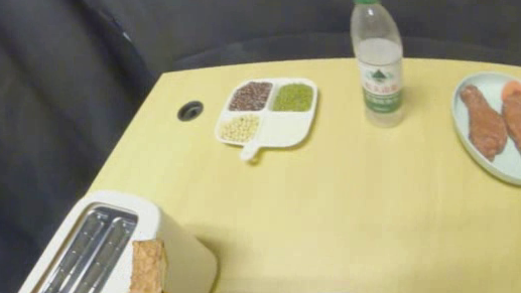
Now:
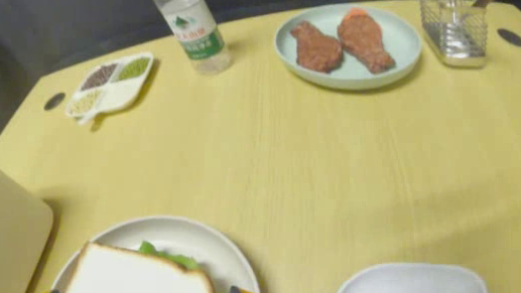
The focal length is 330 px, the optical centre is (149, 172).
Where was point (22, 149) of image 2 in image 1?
[158, 167]
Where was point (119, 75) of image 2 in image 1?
[277, 100]
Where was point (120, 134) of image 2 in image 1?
[284, 177]
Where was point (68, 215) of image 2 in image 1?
[231, 263]
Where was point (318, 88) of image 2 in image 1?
[485, 173]
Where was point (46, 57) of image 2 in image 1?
[171, 52]
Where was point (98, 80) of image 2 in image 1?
[249, 99]
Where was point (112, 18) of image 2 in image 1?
[255, 22]
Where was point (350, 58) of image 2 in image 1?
[511, 145]
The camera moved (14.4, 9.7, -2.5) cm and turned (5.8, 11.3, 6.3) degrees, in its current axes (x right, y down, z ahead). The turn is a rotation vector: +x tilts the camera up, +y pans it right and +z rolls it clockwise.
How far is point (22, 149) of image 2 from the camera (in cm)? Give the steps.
Match in image 1: (158, 167)
Lens distortion: too large to triangulate
Estimated depth ≈ 56.8 cm
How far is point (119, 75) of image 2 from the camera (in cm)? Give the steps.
Match in image 1: (277, 100)
Lens distortion: too large to triangulate
Estimated depth ≈ 54.5 cm
